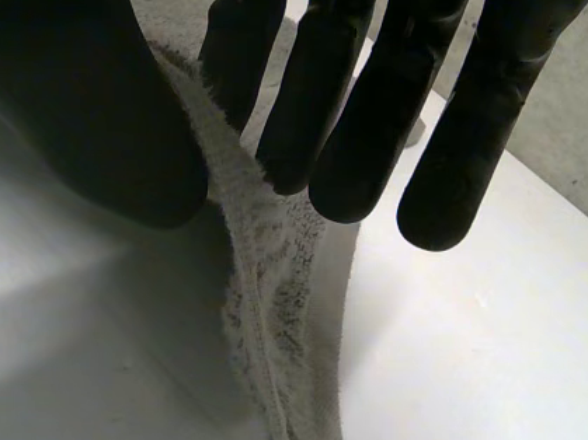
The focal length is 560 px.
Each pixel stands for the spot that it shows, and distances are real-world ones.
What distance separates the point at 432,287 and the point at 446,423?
0.099 meters

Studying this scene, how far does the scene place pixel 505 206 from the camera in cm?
49.3

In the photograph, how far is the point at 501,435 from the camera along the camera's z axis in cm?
29.8

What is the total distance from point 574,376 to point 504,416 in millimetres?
84

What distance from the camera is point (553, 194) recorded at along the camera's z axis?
1.889 ft

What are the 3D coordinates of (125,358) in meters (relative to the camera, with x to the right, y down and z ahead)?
(-0.069, 0.057, 0.222)

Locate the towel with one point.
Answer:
(270, 310)

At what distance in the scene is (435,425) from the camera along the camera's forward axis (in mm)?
285

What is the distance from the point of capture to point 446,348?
33.1 centimetres

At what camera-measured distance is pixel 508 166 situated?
0.568 meters

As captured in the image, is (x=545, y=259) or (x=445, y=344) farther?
(x=545, y=259)

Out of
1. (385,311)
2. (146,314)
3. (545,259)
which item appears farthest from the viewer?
(545,259)

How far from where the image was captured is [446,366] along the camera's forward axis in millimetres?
320

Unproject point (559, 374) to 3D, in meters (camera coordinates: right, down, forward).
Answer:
(0.168, 0.099, 0.355)

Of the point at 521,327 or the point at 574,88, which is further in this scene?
the point at 574,88

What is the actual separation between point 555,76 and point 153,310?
502 mm

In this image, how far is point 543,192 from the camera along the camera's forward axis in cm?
56.5

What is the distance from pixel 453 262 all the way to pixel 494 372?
88 mm
